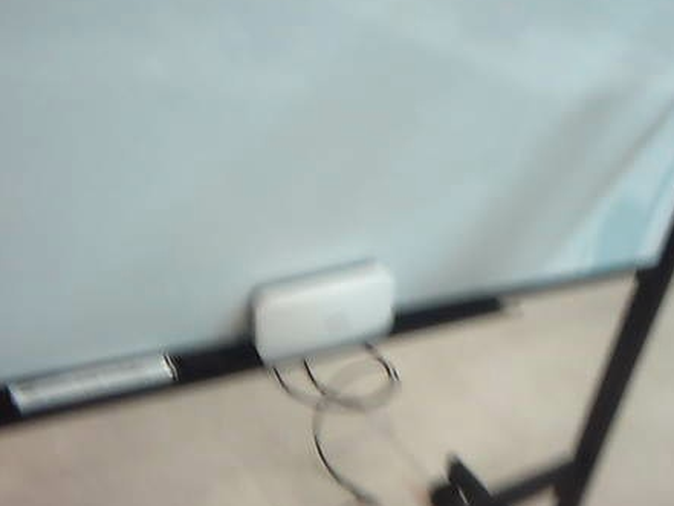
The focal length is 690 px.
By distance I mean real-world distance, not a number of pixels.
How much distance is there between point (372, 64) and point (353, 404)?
116.2 cm

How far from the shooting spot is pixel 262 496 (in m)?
1.322

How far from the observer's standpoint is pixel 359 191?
0.573 metres

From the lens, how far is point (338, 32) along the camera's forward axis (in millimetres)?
501

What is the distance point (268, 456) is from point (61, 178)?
42.01 inches

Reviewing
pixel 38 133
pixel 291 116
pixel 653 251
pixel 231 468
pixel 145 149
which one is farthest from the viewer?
pixel 231 468

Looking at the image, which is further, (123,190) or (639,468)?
(639,468)

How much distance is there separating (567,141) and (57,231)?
0.464 m

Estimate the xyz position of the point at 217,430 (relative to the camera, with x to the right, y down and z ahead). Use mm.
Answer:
(-250, 374, 1473)

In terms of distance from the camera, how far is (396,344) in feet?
6.043

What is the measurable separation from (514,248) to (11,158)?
0.462 meters

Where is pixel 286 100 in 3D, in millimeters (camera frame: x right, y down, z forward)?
(-35, -108, 504)

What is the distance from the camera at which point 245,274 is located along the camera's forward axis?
1.816 ft

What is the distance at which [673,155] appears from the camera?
773 mm

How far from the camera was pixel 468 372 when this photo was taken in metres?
1.763

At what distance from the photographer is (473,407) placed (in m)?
1.633

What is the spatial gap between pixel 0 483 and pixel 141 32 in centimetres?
112.1

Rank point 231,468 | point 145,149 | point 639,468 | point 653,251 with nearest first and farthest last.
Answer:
point 145,149, point 653,251, point 231,468, point 639,468

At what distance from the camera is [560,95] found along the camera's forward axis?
0.638 metres

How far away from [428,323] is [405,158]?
0.560ft

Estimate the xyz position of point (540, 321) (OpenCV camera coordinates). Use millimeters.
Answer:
(613, 207, 2041)

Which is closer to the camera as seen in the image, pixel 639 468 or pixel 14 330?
pixel 14 330

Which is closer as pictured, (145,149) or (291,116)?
(145,149)
